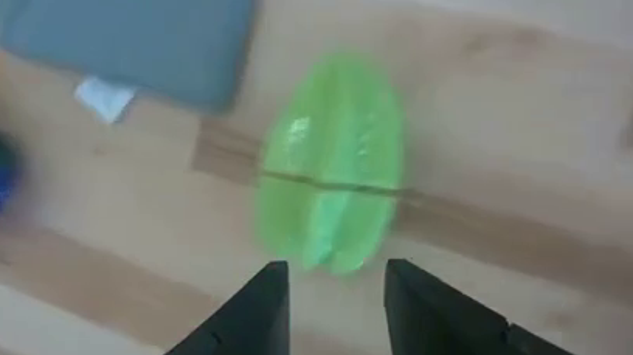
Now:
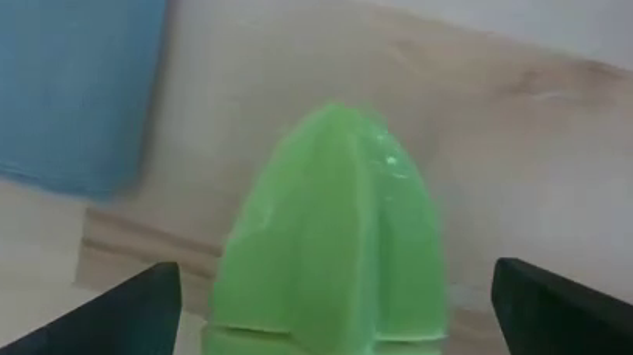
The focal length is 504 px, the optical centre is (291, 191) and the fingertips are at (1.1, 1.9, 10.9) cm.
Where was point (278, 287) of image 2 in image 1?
[297, 147]
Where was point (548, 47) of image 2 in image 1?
[497, 19]
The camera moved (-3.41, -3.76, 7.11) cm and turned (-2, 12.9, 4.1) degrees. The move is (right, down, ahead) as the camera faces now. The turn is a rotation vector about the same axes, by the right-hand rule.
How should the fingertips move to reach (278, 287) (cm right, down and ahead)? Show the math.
In image 1: (297, 147)
Lens distortion: small
Without the rotation = (297, 147) rotated by (2, -12.9, -4.1) degrees = (178, 132)
Shift in y = 132 - 287 = -155 px
Pixels from centre = 132 - 191 = -59 px
Depth = (focal length * move down - pixels from centre * move ahead) / shift = (504 * (-3.76) - (-59) * 7.11) / (-155) = (-1895.04 - (-419.49)) / (-155) = -1475.55 / (-155) = 9.5 cm
Right of the camera = (x - centre x) * depth / focal length = (278 - 291) * 9.5 / 504 = -0.2 cm
Down from the camera = (y - centre y) * depth / focal length = (287 - 191) * 9.5 / 504 = 1.8 cm
Offset = (right, down, depth) - fingertips = (-0.2, 1.8, 9.5) - (1.1, 1.9, 10.9) = (-1.3, -0.1, -1.4) cm
Between the fingers? yes
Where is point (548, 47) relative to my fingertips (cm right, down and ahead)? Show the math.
In image 1: (497, 19)
Lens distortion: small
Without the rotation = (497, 19) rotated by (2, -12.9, -4.1) degrees = (363, 0)
Shift in x = 363 - 548 = -185 px
Pixels from centre = 363 - 291 = 72 px
Depth = (focal length * move right - pixels from centre * move ahead) / shift = (504 * (-3.41) - 72 * 7.11) / (-185) = (-1718.64 - 511.92) / (-185) = -2230.56 / (-185) = 12.1 cm
Right of the camera = (x - centre x) * depth / focal length = (548 - 291) * 12.1 / 504 = 6.2 cm
Down from the camera = (y - centre y) * depth / focal length = (47 - 191) * 12.1 / 504 = -3.5 cm
Offset = (right, down, depth) - fingertips = (6.2, -3.5, 12.1) - (1.1, 1.9, 10.9) = (5.1, -5.4, 1.2) cm
Between the fingers? no
